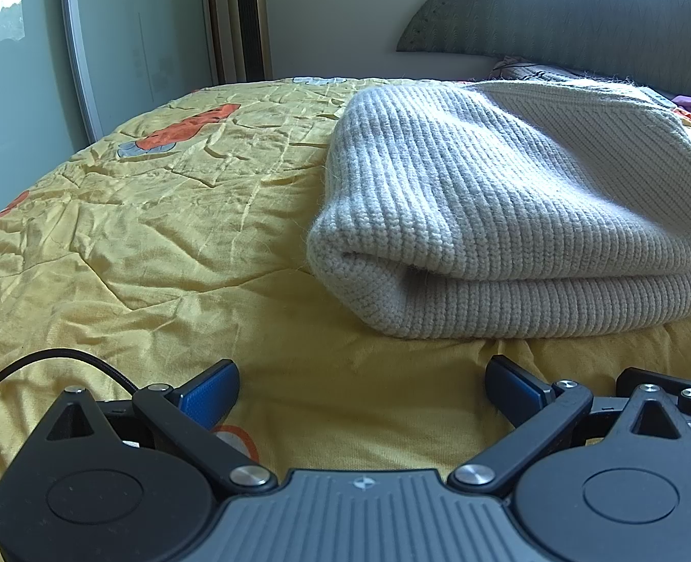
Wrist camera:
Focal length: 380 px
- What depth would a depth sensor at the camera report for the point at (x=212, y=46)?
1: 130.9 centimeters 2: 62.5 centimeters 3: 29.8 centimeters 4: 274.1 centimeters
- 1: 130.9 centimeters
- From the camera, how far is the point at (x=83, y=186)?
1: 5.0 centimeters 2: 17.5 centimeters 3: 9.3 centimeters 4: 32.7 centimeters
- 4: 32.7 centimeters
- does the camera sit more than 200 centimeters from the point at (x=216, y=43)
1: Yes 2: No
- 2: No
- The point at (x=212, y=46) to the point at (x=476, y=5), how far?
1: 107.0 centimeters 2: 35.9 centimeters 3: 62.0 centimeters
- 1: 107.0 centimeters
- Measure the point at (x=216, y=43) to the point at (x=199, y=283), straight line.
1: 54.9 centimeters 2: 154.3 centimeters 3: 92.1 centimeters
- 2: 154.3 centimeters
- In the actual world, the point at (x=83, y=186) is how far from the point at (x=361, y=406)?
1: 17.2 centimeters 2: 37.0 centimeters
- 2: 37.0 centimeters
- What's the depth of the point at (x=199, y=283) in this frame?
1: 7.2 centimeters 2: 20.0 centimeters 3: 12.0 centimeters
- 2: 20.0 centimeters
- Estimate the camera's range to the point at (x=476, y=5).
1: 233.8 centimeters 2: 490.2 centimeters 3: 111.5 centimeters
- 3: 111.5 centimeters
